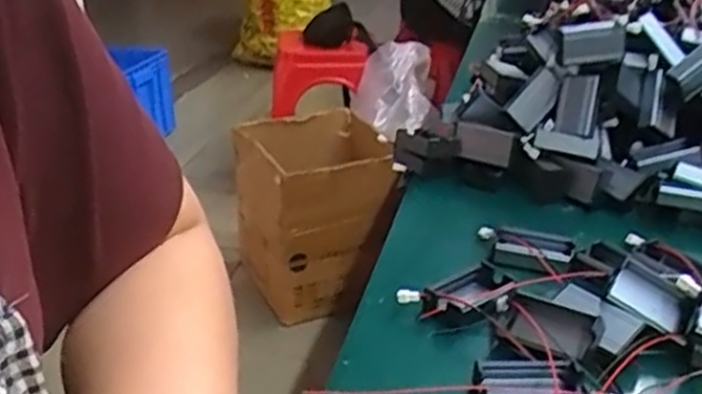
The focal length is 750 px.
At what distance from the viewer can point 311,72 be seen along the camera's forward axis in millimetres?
2003

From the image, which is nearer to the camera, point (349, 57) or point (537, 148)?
point (537, 148)

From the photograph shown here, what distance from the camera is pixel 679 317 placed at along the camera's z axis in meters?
0.440

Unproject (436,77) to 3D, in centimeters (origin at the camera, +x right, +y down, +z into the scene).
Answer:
(22.8, -31.7, 199.0)

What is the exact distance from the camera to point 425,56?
184.3cm

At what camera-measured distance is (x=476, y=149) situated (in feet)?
2.003

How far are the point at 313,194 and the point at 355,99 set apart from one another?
448 mm

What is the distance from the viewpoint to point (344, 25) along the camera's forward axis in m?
2.055

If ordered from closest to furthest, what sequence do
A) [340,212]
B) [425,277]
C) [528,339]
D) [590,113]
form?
[528,339]
[425,277]
[590,113]
[340,212]

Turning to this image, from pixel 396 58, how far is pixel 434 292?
1457mm

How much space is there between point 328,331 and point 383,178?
1.134 ft

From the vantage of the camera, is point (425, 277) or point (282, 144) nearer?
point (425, 277)

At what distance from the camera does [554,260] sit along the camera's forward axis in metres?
0.483

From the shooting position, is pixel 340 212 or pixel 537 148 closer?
pixel 537 148

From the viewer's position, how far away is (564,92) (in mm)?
598

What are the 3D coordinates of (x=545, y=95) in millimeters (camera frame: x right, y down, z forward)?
(162, -85, 621)

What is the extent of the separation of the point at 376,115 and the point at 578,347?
144.5 cm

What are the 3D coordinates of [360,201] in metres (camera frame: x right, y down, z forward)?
(0.019, 0.009, 1.538)

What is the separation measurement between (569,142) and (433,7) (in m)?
1.467

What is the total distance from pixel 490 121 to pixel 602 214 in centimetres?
11.6

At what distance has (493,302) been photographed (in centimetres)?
44.2

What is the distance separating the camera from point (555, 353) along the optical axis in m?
0.388

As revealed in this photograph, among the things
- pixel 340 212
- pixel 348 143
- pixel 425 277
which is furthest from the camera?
pixel 348 143
